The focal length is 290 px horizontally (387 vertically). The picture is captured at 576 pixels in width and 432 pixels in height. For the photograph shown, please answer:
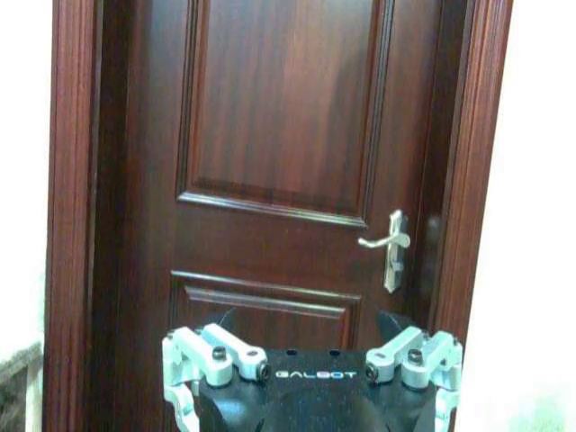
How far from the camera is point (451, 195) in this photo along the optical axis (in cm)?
57.1

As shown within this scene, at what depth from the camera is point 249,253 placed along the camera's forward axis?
2.158 ft

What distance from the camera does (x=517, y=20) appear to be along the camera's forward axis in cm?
56.7

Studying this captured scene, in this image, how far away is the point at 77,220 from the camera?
1.752ft

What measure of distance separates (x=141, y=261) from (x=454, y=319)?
0.660 metres

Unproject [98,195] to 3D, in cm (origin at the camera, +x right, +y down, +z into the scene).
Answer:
(-36.9, -3.2, 54.9)

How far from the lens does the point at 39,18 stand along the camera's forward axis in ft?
1.745

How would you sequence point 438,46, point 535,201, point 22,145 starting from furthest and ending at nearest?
point 438,46
point 535,201
point 22,145

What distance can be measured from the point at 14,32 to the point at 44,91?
8.8 centimetres

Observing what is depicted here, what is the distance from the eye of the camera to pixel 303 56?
25.19 inches

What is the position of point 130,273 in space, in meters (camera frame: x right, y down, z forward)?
(-0.362, 0.091, 0.643)

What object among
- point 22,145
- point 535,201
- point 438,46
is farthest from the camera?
point 438,46

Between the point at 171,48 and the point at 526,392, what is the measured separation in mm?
931

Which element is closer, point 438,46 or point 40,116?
point 40,116

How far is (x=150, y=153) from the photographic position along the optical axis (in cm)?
63.0

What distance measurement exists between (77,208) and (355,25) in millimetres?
624

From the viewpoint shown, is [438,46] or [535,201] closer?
[535,201]

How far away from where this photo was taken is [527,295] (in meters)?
0.601

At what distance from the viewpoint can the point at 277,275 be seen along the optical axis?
664 millimetres

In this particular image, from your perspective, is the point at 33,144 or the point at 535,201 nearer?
the point at 33,144

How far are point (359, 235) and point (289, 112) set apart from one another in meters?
0.261

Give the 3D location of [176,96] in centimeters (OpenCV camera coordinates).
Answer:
(-25.1, -19.6, 62.7)

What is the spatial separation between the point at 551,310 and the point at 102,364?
0.938m
